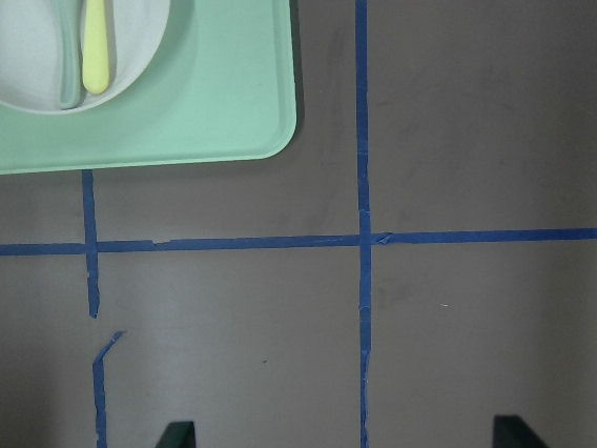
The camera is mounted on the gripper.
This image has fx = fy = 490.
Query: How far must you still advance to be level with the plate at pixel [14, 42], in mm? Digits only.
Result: 276
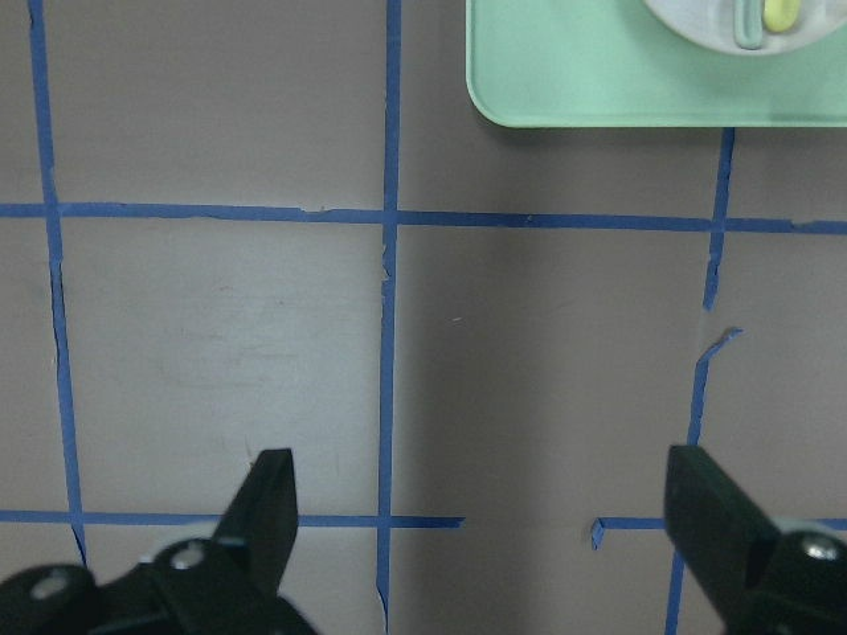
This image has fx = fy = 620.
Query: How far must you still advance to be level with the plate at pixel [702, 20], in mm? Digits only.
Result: 303
